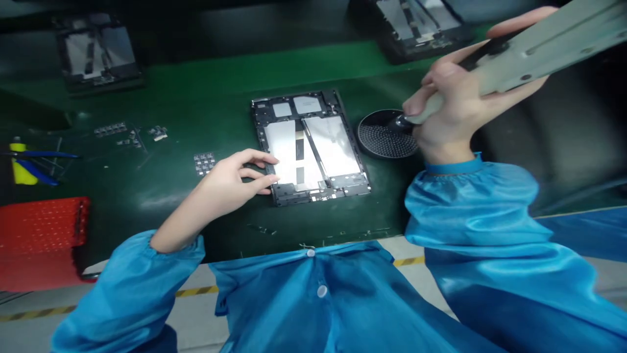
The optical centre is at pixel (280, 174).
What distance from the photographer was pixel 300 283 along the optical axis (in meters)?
0.270

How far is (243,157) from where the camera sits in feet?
0.680

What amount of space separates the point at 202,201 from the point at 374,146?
0.286m

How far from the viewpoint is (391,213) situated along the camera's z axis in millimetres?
258

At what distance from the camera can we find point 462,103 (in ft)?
0.448

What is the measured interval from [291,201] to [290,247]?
0.103 metres

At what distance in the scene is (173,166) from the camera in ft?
0.911

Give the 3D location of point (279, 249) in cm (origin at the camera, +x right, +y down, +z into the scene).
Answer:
(-0.2, 16.2, 24.9)

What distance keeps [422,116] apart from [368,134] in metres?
0.084

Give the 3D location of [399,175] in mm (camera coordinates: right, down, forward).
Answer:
(206, 2, 266)

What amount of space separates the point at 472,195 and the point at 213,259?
1.224 ft

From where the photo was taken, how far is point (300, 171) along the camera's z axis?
244 millimetres

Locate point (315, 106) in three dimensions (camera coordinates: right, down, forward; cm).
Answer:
(6.1, -15.5, 26.5)

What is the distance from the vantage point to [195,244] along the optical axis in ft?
0.698

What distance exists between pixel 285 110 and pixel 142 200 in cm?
33.0

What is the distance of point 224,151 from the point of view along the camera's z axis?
0.915ft

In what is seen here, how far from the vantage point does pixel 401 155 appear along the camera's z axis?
0.858ft
